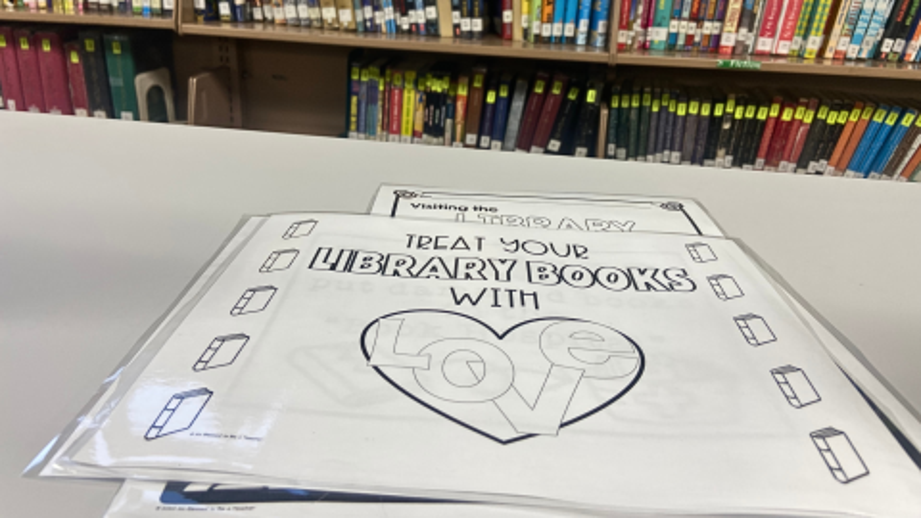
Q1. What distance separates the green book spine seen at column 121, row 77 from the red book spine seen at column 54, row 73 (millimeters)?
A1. 143

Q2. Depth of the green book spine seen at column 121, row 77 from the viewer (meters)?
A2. 1.529

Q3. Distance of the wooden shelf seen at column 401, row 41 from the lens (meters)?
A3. 1.386

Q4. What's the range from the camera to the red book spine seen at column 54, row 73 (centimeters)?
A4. 153.0

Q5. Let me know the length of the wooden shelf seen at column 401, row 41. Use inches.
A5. 31.7

